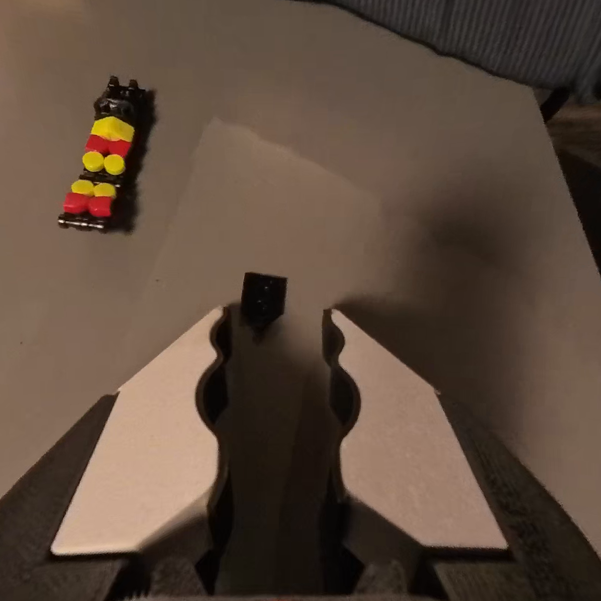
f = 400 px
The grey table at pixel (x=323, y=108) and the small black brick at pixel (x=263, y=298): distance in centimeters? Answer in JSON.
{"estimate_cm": 10.9}

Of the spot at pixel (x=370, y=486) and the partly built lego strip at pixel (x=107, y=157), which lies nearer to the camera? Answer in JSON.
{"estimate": "spot at pixel (x=370, y=486)"}

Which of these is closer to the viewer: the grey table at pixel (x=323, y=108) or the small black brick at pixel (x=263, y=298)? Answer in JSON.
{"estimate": "small black brick"}

